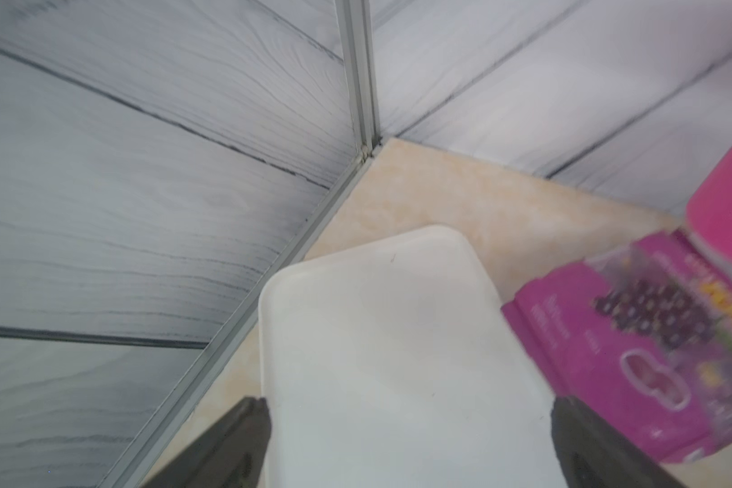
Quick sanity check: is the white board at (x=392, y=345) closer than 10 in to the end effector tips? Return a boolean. true
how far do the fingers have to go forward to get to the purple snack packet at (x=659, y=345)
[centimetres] 8.0
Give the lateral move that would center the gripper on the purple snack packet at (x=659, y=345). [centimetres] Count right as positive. 17.0
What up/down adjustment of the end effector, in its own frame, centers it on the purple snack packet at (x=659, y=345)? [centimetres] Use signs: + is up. -6.4
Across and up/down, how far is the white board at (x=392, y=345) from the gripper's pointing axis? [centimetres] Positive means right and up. -0.3, -11.5
